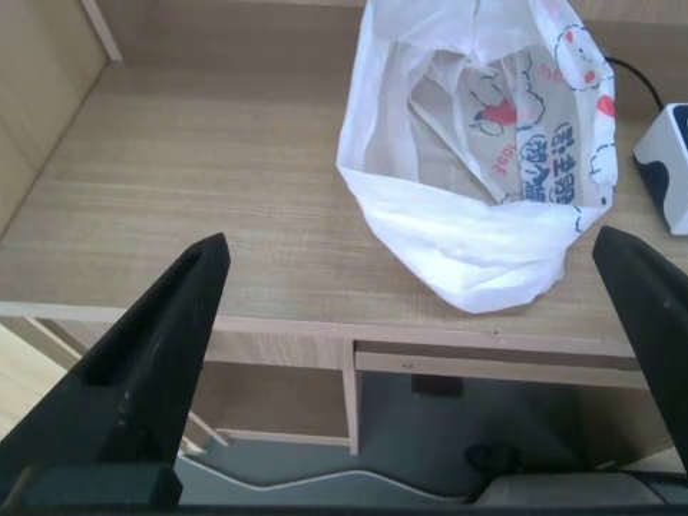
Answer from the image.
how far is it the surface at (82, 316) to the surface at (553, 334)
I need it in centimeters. 38
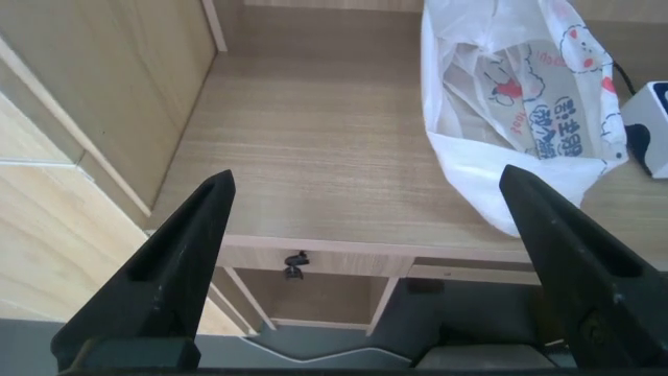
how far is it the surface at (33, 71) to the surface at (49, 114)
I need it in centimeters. 3
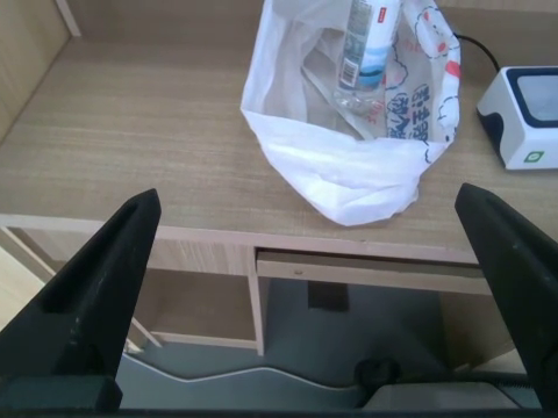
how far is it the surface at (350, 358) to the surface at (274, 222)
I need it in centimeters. 72
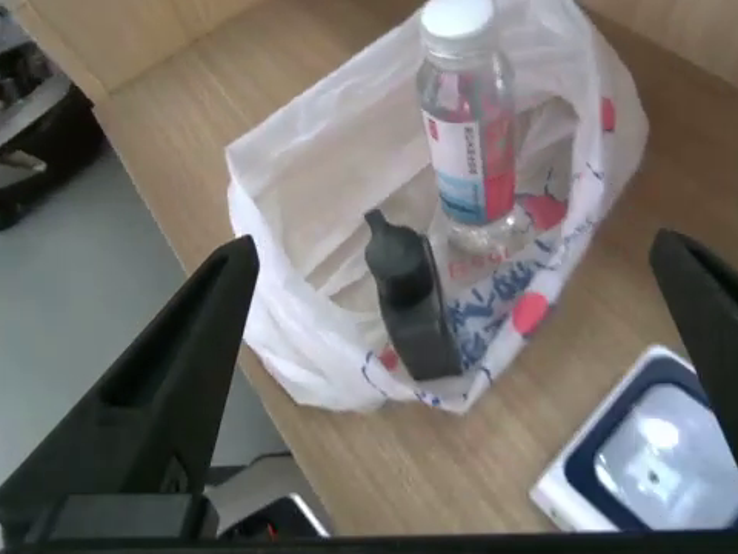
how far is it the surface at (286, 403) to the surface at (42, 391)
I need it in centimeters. 119
